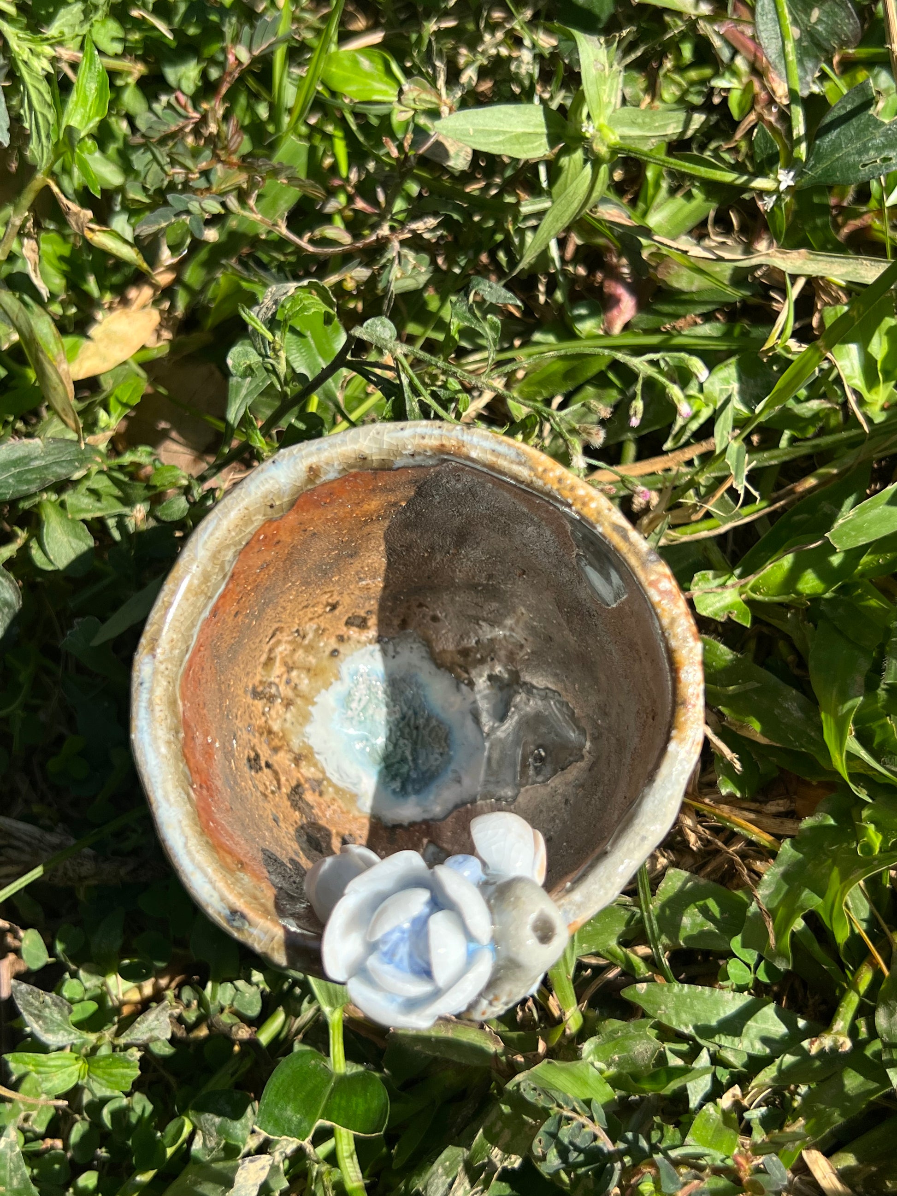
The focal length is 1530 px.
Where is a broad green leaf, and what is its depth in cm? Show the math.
Position in the image: (721, 1016)
Edges: (621, 994), (807, 1037)
Span in the image = sqrt((807 - 621)^2 + (1037 - 994)^2) = 191 px
Physical span ≈ 3.1 cm
Depth = focal length * physical span / span in the image = 1530 * 3.1 / 191 = 24.8 cm
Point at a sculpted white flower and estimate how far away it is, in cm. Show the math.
Position in the image: (439, 925)
Edges: (322, 946), (556, 908)
Span in the image = sqrt((556 - 322)^2 + (946 - 908)^2) = 237 px
Physical span ≈ 3.1 cm
Depth = focal length * physical span / span in the image = 1530 * 3.1 / 237 = 20.0 cm
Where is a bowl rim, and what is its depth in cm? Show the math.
Position in the image: (213, 574)
Edges: (132, 698), (692, 622)
Span in the image = sqrt((692 - 132)^2 + (698 - 622)^2) = 565 px
Physical span ≈ 7.5 cm
Depth = focal length * physical span / span in the image = 1530 * 7.5 / 565 = 20.3 cm
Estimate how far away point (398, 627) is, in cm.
26.1
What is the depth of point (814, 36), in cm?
24.1
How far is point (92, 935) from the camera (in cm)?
25.8
